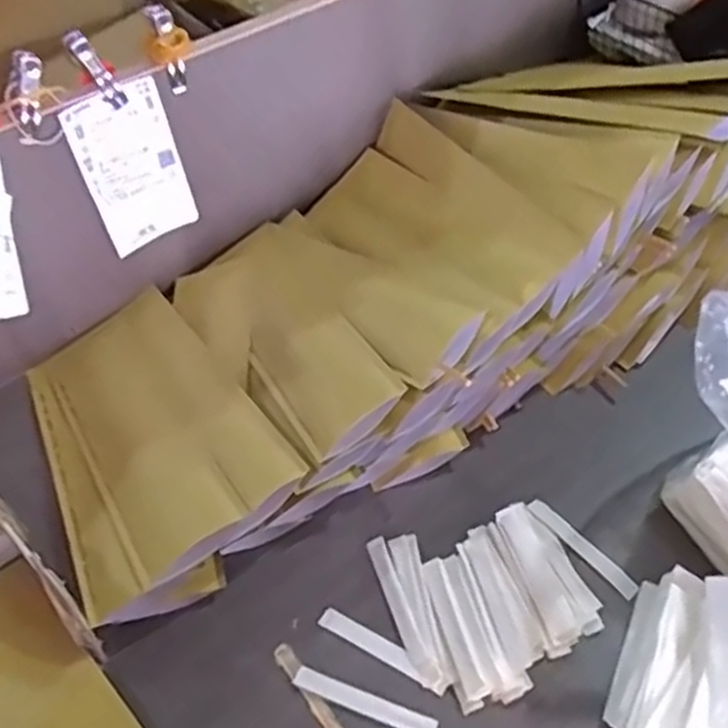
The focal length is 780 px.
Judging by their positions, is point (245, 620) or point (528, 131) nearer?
point (245, 620)

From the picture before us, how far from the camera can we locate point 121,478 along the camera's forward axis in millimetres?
574

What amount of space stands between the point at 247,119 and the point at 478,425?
0.307m

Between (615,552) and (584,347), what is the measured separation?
6.47 inches

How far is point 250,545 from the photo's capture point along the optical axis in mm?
539

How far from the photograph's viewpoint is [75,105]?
0.567 m

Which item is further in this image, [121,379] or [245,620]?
[121,379]

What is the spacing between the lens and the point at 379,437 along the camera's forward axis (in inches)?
20.84

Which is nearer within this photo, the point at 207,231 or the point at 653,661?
the point at 653,661

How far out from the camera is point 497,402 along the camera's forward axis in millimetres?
575

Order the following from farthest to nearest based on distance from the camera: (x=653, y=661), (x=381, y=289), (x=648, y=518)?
1. (x=381, y=289)
2. (x=648, y=518)
3. (x=653, y=661)

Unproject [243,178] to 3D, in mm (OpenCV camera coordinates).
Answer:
(-101, -157, 675)

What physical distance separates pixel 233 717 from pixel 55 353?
36.2 centimetres

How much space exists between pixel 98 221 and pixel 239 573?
30.6cm

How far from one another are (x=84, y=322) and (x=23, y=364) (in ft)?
0.200

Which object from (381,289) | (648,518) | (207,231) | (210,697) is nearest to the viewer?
(210,697)

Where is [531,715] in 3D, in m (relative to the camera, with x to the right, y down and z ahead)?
(0.100, 0.210, 0.453)

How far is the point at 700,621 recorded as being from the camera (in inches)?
17.08

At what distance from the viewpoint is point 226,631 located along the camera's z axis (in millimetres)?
506

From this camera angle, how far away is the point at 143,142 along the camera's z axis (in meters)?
0.615

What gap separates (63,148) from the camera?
0.587 meters

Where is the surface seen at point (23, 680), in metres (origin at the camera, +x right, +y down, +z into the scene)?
(-0.206, 0.193, 0.481)

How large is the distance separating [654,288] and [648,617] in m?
0.256
